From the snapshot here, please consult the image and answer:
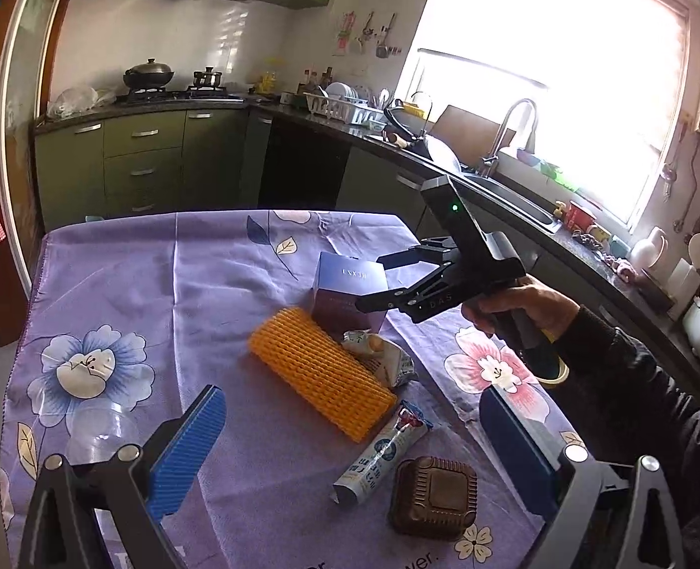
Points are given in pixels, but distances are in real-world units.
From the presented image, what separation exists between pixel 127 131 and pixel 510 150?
1.88m

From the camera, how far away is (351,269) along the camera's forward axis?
0.34m

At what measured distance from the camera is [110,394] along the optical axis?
0.631 ft

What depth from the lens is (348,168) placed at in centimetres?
118.2

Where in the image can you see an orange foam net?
(320, 374)

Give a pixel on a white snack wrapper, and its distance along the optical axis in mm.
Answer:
(382, 356), 281 mm

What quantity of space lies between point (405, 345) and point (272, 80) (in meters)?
2.31

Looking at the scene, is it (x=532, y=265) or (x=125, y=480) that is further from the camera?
(x=532, y=265)

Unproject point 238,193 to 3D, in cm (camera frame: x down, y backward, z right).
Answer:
(-59.6, -184.9, -71.9)

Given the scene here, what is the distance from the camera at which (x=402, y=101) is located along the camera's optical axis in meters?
1.48

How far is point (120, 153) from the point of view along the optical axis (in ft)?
3.79

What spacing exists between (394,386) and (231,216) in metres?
0.34

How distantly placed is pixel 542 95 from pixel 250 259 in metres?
1.52

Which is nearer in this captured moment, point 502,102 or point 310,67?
point 502,102

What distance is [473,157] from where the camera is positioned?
1241mm

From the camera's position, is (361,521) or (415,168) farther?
(415,168)

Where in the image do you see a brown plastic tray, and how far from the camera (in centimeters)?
(432, 496), 17.9 centimeters

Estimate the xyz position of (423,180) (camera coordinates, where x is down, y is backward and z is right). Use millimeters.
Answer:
(-349, -974, 244)

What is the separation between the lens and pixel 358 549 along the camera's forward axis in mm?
157

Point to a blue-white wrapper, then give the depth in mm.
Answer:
(382, 459), 199 mm

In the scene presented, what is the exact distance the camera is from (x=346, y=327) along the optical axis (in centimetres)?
32.5
